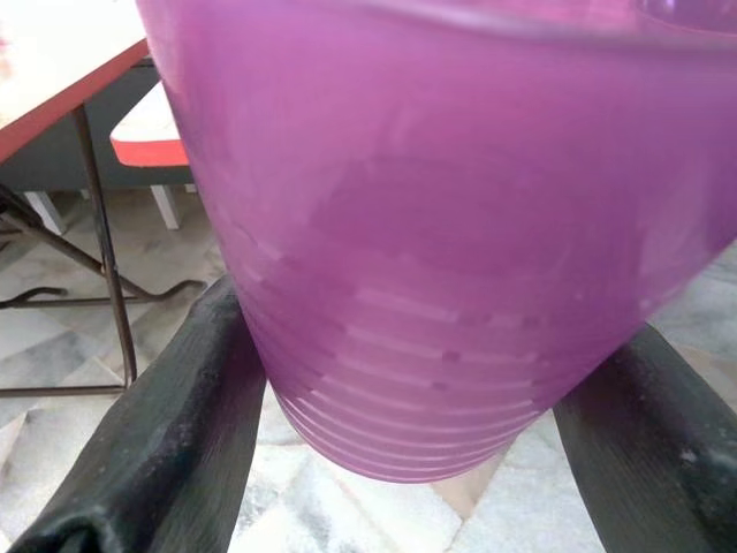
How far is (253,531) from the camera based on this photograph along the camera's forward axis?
75.6cm

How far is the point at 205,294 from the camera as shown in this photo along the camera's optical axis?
80 mm

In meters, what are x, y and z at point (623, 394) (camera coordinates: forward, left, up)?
(0.066, -0.035, -0.017)

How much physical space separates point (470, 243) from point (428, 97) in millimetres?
16

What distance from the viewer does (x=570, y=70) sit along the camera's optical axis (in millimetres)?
41

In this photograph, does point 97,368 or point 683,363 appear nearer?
point 683,363

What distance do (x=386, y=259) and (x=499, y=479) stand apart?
2.818 feet

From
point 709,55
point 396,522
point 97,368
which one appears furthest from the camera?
point 97,368

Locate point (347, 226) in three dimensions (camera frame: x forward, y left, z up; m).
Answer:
(0.052, 0.003, 0.005)

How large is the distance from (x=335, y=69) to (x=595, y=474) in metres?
0.069

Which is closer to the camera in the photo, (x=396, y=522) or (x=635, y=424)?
(x=635, y=424)

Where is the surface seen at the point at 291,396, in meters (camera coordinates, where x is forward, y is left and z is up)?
(0.079, 0.014, -0.021)

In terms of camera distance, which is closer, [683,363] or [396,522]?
[683,363]

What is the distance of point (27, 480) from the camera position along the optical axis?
83.9cm

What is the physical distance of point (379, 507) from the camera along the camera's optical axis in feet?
2.548

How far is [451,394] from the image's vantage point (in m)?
0.061

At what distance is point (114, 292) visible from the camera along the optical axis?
2.416 ft

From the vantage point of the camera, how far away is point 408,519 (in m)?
0.760

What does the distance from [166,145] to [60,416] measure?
883 mm

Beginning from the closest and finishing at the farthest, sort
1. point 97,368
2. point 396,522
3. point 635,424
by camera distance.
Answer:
point 635,424
point 396,522
point 97,368

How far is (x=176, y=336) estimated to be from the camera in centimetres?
6.9

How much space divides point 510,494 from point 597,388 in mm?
818
